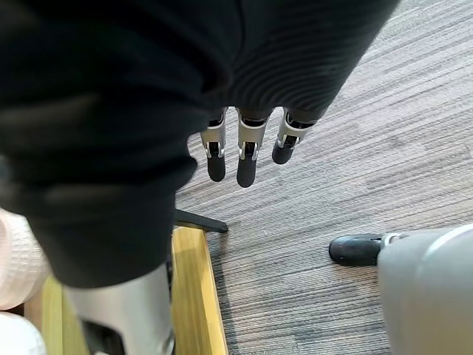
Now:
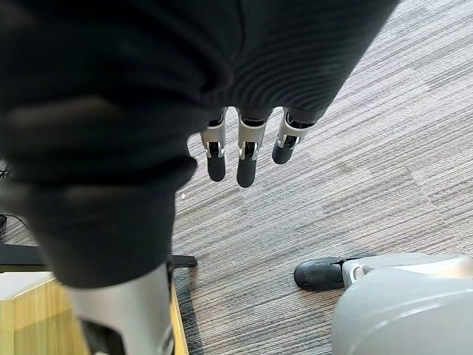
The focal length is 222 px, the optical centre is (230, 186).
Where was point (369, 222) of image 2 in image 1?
[417, 201]
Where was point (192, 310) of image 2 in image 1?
[221, 273]
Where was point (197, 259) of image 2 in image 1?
[229, 225]
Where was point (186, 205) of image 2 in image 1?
hidden
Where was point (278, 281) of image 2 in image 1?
[310, 253]
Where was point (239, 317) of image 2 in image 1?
[267, 284]
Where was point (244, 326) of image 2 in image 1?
[272, 292]
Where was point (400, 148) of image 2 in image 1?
[461, 124]
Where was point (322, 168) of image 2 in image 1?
[371, 141]
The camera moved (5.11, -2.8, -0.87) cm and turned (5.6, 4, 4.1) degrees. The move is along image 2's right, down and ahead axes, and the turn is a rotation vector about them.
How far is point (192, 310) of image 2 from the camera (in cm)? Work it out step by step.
Same point in image 1: (221, 273)
Lens distortion: small
With the camera's turn undone = (221, 273) rotated by (-5.6, -4, -4.1) degrees = (212, 301)
Shift in x = 212 - 192 = 20 px
Pixels from centre = 212 - 230 = -18 px
Depth = (focal length * move right - pixels from centre * move ahead) / shift = (222 * 5.11 - (-18) * (-0.87)) / 20 = (1134.42 - 15.66) / 20 = 1118.76 / 20 = 55.9 cm
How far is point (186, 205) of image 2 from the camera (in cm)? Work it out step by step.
Same point in image 1: hidden, so can't triangulate
Depth by eye: about 65.1 cm
